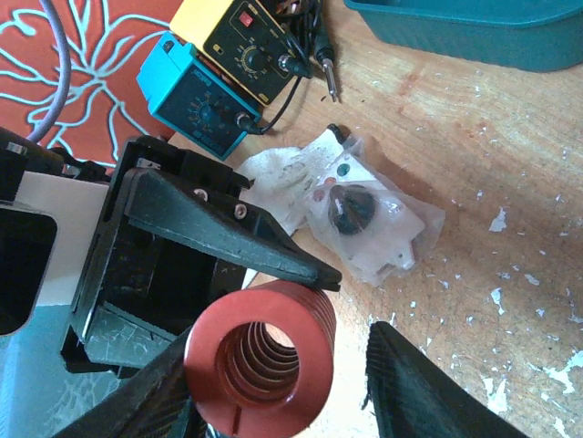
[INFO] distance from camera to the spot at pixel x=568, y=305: 8.0 inches.
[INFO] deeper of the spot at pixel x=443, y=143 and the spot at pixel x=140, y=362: The spot at pixel x=443, y=143.
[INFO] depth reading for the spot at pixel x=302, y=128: 16.1 inches.
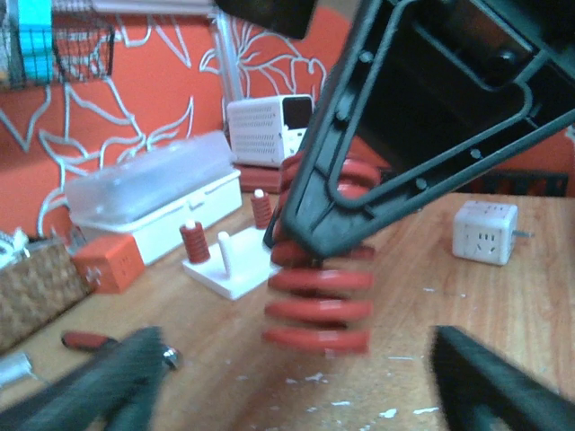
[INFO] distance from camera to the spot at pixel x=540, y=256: 15.9 inches.
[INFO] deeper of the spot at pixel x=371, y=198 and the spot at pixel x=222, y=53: The spot at pixel x=222, y=53.
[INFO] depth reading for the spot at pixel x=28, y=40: 16.0 inches.
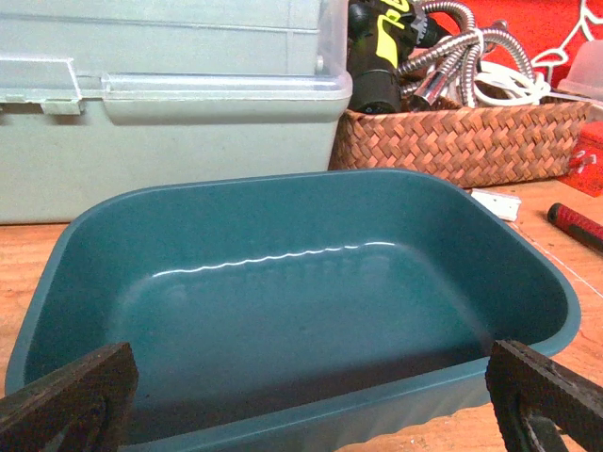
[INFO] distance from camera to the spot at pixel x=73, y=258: 7.3 inches.
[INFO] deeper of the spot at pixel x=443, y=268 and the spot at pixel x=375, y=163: The spot at pixel x=375, y=163.
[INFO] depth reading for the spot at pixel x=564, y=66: 20.7 inches.
